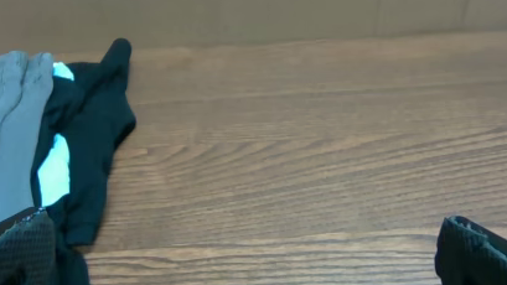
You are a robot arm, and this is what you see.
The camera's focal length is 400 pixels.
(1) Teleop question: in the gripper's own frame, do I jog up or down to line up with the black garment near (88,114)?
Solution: down
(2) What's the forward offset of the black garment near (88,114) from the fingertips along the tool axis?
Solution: 0.280 m
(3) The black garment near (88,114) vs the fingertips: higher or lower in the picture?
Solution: higher
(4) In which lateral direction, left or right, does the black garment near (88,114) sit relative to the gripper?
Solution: left
